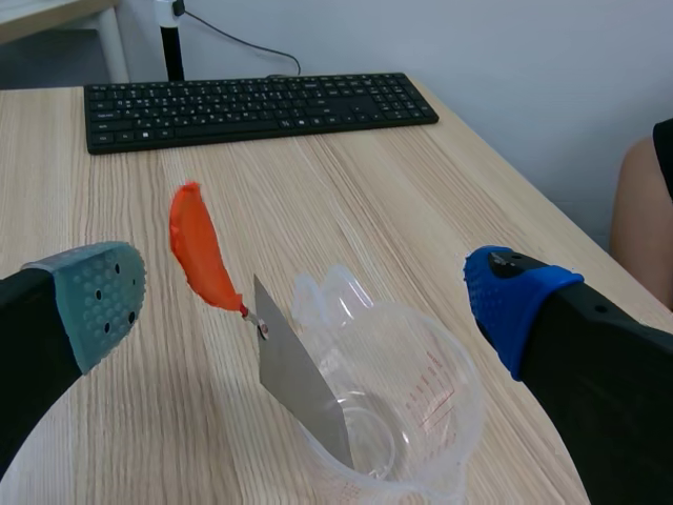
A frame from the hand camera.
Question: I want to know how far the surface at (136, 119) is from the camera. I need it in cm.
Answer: It's 43.6 cm away.

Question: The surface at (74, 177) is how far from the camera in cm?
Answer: I'd estimate 38.2 cm.

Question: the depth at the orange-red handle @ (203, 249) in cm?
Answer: 10.2 cm from the camera.

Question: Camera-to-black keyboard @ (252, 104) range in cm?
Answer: It's about 48.6 cm away.

